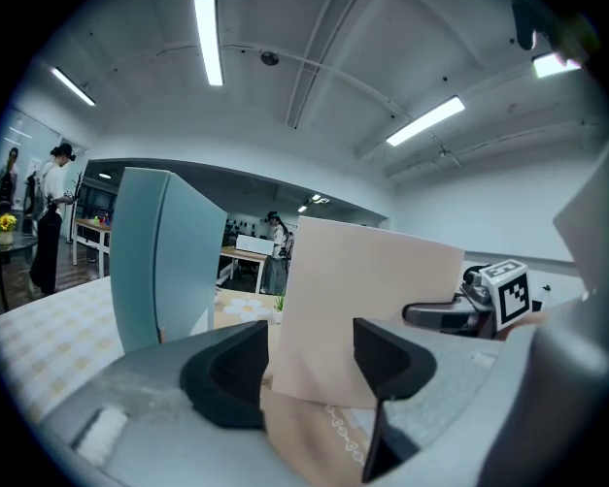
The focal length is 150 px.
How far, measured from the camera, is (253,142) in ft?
7.92

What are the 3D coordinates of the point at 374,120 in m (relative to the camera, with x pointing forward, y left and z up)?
(2.019, -1.213, 2.198)

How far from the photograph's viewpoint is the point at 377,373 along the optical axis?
0.06 m

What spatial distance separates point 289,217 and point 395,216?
4.25 metres

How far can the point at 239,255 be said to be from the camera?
195.1 centimetres

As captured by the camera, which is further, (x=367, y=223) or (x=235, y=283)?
(x=367, y=223)

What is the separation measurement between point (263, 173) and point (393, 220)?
3031mm

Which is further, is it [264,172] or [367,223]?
[367,223]

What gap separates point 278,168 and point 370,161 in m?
2.15

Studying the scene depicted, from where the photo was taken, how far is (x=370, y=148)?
251.5 cm

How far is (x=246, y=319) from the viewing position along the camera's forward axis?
444 mm

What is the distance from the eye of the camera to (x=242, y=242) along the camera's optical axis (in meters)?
2.34

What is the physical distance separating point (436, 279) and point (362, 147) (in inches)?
139.12

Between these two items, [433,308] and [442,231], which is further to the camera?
[442,231]

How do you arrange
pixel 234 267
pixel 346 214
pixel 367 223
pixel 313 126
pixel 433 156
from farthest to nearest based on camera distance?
1. pixel 346 214
2. pixel 367 223
3. pixel 234 267
4. pixel 313 126
5. pixel 433 156

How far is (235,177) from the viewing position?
5.33 metres

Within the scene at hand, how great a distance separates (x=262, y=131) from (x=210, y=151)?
105.9 centimetres

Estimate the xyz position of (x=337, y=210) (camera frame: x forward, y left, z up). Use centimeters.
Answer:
(598.5, -137.7, 141.1)

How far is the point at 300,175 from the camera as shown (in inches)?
105.32

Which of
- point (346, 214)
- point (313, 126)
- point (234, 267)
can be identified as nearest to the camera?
point (313, 126)

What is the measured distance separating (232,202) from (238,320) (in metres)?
6.14

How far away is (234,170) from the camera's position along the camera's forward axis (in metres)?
2.40

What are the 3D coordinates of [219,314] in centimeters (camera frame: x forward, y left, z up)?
(43.0, 28.9, -24.0)
